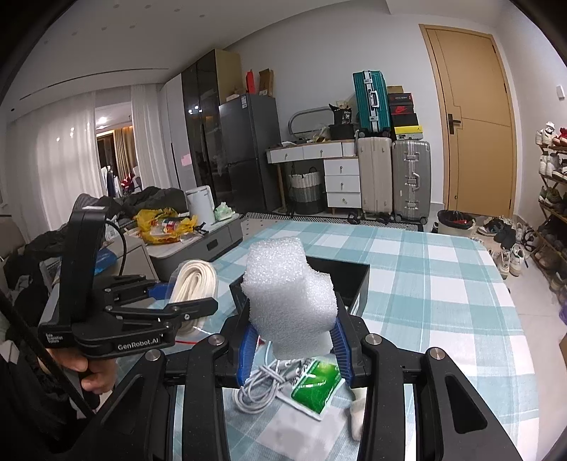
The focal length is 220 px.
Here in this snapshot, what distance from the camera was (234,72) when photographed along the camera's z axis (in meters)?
2.172

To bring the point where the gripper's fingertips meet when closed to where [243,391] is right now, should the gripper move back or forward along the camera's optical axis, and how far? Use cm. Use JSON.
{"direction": "forward", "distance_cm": 6.9}

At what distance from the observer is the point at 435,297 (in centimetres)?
31.6

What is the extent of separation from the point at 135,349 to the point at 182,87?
365.9cm

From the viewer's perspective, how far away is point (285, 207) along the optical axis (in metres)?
2.528

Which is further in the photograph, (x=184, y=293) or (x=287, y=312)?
(x=184, y=293)

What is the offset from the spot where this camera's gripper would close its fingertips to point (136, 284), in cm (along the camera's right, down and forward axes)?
(-17.3, 0.5, 5.9)

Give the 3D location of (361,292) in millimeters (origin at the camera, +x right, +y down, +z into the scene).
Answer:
(88, 61, 272)

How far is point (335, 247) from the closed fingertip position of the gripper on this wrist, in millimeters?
431

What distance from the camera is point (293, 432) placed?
0.164 metres

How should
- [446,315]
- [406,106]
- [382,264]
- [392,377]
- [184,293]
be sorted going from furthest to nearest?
1. [406,106]
2. [382,264]
3. [446,315]
4. [184,293]
5. [392,377]

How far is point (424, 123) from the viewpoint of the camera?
1.667m

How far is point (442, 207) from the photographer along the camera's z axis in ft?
6.322

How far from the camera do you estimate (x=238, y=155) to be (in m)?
2.361

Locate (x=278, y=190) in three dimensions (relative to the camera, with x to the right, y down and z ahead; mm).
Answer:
(-191, -669, 2562)

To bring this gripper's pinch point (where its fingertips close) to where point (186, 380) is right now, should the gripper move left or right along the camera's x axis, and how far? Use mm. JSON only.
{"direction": "left", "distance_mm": 36}

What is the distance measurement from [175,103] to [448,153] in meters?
3.739

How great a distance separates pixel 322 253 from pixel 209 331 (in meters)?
0.316

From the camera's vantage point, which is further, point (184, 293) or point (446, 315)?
point (446, 315)

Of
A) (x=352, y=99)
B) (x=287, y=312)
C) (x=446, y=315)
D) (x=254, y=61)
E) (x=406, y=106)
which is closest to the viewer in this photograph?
(x=287, y=312)

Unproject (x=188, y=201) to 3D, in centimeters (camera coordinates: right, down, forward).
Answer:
(-60.3, -25.0, 111.8)

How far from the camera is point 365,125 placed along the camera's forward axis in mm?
1644

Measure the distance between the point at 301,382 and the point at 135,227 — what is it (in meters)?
1.476

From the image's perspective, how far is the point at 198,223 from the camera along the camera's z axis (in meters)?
1.099

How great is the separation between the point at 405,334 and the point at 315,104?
8.340ft

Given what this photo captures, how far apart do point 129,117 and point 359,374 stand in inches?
199.35

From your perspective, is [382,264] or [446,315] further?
[382,264]
